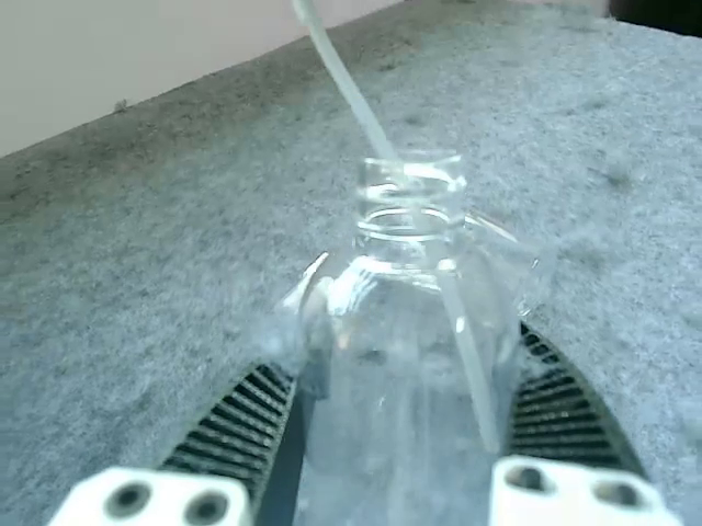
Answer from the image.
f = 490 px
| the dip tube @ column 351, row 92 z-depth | 17.9 in |
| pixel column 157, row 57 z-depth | 17.9 in |
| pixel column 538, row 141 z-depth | 14.9 in |
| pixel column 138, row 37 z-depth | 17.1 in |
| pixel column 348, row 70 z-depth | 19.3 in |
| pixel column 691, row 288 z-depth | 10.5 in |
